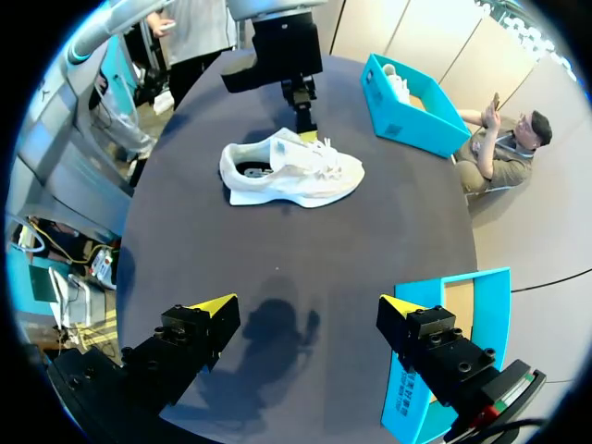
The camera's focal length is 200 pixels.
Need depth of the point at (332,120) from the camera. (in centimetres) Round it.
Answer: 49 cm
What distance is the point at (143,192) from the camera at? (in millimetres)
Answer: 352 mm
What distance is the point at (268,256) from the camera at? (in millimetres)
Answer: 358 mm
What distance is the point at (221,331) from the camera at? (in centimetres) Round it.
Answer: 8 cm
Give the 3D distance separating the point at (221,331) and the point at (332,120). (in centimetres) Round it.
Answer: 55 cm
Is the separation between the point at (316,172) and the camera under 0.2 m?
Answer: nope
